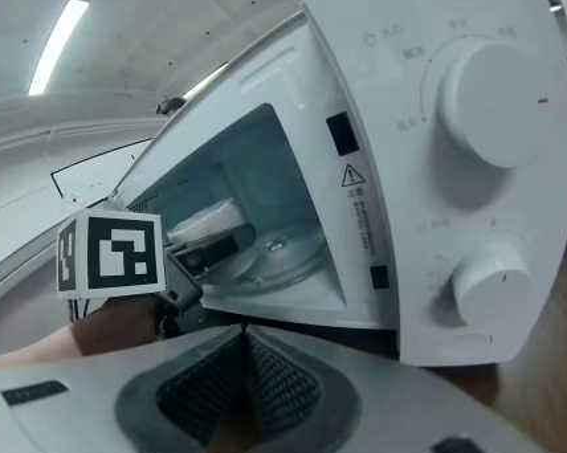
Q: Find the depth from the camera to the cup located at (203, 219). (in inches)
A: About 8.2 in
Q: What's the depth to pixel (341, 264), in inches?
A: About 6.0 in
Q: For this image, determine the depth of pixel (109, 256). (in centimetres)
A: About 10.6 cm
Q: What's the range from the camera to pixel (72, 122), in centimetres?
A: About 178.1 cm
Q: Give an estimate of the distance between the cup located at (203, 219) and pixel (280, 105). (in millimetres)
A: About 147 mm
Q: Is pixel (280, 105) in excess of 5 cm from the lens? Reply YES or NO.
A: YES
